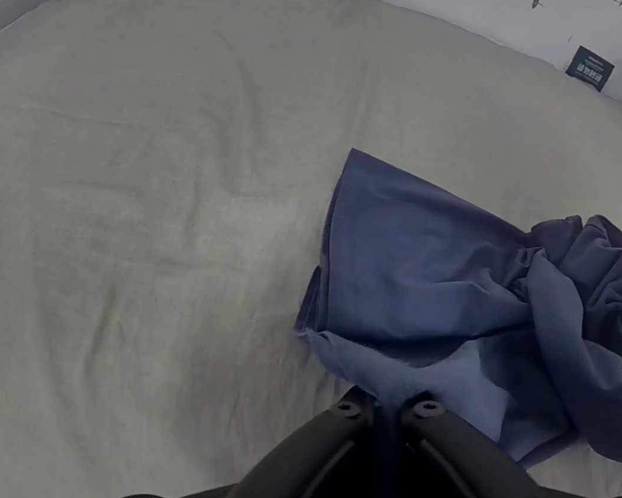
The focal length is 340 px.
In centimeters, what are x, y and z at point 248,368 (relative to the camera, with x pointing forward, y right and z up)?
(19.6, -3.9, -7.1)

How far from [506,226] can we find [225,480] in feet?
0.978

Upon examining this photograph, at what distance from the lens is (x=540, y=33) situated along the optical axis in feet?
2.478

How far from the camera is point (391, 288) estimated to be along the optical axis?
22.6 centimetres

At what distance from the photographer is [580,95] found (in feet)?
2.111

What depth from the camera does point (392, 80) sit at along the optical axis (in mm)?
428

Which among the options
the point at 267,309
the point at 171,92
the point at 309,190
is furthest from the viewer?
the point at 171,92

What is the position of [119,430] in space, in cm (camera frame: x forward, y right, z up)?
(16.2, -11.7, -10.4)

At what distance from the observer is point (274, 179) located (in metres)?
0.284

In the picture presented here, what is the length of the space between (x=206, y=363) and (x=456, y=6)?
1.106 meters

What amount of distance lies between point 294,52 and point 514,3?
83.1 centimetres

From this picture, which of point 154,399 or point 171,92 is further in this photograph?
point 171,92

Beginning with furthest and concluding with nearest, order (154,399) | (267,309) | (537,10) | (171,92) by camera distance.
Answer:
1. (537,10)
2. (171,92)
3. (267,309)
4. (154,399)

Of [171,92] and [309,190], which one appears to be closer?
[309,190]

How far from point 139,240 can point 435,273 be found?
0.222m

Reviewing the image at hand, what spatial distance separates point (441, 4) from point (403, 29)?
0.371 m

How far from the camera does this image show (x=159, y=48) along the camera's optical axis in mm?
408

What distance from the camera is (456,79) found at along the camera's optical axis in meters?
0.486

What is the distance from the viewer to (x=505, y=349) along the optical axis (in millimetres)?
192

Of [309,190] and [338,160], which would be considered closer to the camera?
[309,190]

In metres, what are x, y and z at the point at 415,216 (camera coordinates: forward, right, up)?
(0.273, 0.088, 0.028)

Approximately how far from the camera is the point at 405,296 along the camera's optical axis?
8.56 inches

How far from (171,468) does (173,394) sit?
0.143ft
